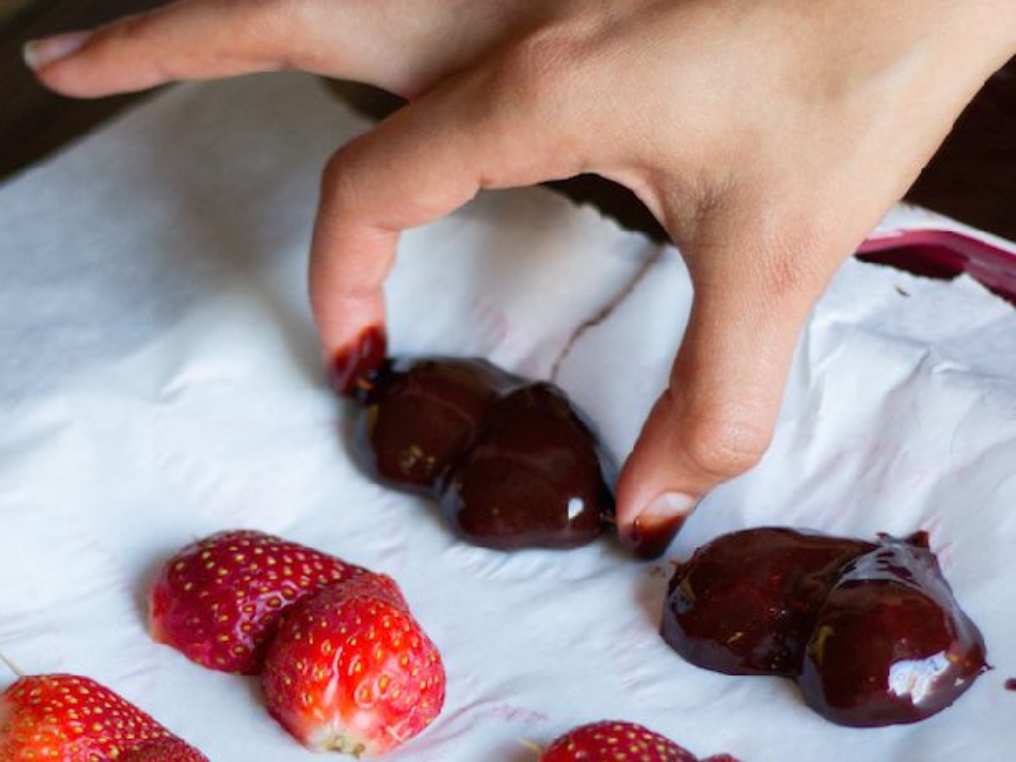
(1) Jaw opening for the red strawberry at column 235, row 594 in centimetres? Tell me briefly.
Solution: 2.4 cm wide.
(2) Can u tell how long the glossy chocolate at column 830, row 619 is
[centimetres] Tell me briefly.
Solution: Looks like 5.3 cm.
